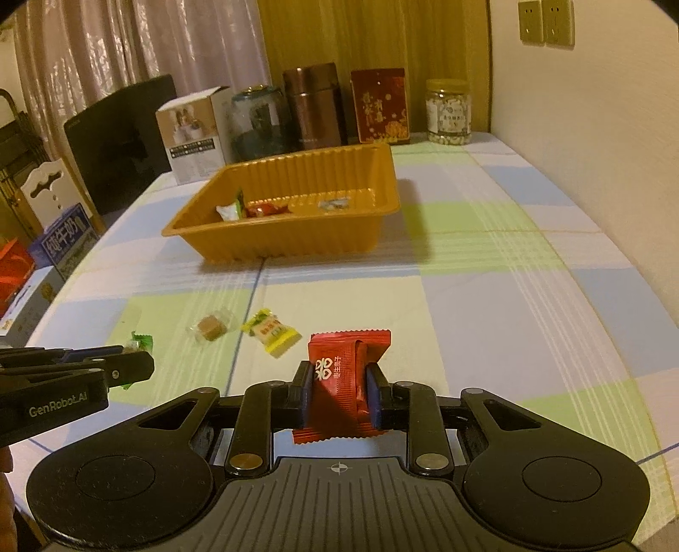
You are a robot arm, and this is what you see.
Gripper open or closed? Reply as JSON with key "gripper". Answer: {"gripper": "closed"}
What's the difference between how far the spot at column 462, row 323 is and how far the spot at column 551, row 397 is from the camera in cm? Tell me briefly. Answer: Roughly 7 centimeters farther from the camera.
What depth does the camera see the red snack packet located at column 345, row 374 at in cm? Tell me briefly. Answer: Depth: 13 centimeters.
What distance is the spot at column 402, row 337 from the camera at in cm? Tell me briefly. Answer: Approximately 26 centimeters.
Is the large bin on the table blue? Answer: No, the bin is orange-yellow.
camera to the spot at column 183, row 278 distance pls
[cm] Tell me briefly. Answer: Around 36 centimeters.
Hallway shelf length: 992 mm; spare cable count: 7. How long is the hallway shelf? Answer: 992 mm
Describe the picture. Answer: A black gripper holds a red packet over a table with a checked cloth, with small wrapped items, an orange-yellow bin and several containers beyond it.
